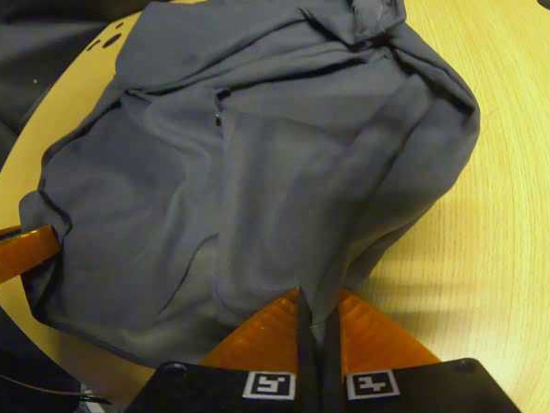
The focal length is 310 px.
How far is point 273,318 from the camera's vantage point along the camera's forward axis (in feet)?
0.403

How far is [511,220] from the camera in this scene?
152mm

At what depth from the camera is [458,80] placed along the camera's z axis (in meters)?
0.186

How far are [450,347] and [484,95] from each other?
0.733 feet

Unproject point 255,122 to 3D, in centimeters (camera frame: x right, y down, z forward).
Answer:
(-1.7, -7.5, 23.1)

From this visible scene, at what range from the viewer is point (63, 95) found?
461 millimetres

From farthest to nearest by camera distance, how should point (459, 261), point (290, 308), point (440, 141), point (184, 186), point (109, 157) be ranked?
point (109, 157) → point (184, 186) → point (440, 141) → point (459, 261) → point (290, 308)

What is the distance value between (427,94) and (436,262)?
14.8cm

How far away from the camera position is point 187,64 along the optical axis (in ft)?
0.845

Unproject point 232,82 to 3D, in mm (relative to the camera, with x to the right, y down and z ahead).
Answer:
(-43, -129, 256)

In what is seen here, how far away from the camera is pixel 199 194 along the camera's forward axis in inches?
8.79

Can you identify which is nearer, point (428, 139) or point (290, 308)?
point (290, 308)

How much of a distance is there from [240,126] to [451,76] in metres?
0.182

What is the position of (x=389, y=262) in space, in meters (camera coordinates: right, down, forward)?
(0.069, 0.041, 0.173)

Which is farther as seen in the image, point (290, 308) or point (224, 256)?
point (224, 256)

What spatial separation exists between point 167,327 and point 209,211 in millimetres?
102

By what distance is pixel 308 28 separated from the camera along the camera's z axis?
24.6cm

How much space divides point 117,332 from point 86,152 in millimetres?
226

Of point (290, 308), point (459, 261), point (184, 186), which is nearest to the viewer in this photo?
point (290, 308)

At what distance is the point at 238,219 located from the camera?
0.645 feet

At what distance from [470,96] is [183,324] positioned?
11.12 inches

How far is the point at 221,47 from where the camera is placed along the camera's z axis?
0.810 ft
